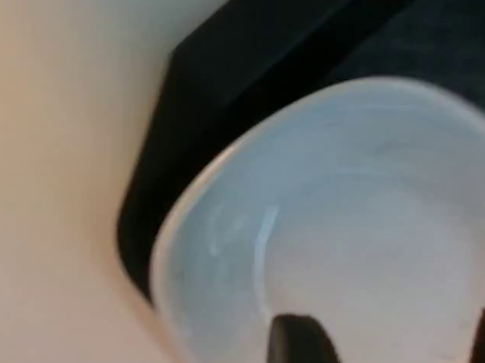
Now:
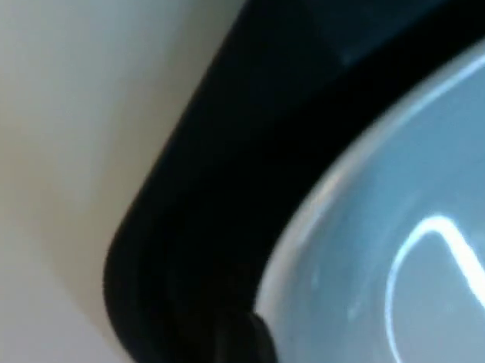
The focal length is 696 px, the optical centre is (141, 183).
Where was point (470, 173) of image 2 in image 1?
[333, 166]
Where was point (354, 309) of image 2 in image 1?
[269, 258]
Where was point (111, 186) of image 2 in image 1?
[116, 188]
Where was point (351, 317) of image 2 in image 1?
[267, 263]
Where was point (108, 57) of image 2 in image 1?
[109, 111]
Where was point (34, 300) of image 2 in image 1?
[76, 261]
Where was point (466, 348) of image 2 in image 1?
[351, 284]
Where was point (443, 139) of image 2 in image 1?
[298, 144]
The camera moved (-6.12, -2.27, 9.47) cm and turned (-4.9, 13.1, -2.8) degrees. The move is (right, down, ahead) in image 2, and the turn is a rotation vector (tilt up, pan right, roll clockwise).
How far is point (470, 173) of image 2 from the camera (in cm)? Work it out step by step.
Same point in image 1: (333, 166)
Lens distortion: small
Without the rotation = (333, 166) rotated by (4.9, -13.1, 2.8) degrees = (172, 113)
Disparity in x = 172 - 470 = -298 px
Pixels from centre = 172 - 141 = 31 px
Depth = (focal length * move right - pixels from centre * move ahead) / disparity = (696 * (-6.12) - 31 * 9.47) / (-298) = (-4259.52 - 293.57) / (-298) = -4553.09 / (-298) = 15.3 cm
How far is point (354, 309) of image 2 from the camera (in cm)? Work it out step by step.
Same point in image 1: (269, 258)
Lens distortion: small
Without the rotation = (269, 258) rotated by (4.9, -13.1, 2.8) degrees = (106, 199)
Disparity in x = 106 - 354 = -248 px
Pixels from centre = 106 - 141 = -35 px
Depth = (focal length * move right - pixels from centre * move ahead) / disparity = (696 * (-6.12) - (-35) * 9.47) / (-248) = (-4259.52 - (-331.45)) / (-248) = -3928.07 / (-248) = 15.8 cm
